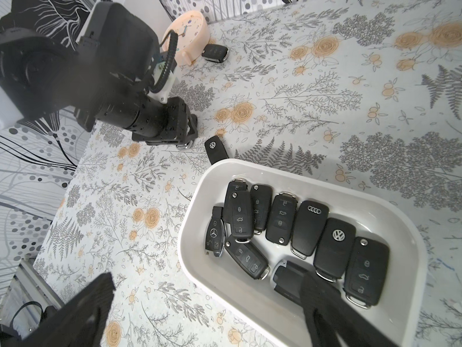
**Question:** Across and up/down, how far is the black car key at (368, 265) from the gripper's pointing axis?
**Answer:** right by 7.0 inches; down by 3.7 inches

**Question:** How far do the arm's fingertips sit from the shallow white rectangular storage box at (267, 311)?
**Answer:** 7.9 inches

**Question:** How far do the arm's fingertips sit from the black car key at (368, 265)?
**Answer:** 8.7 inches

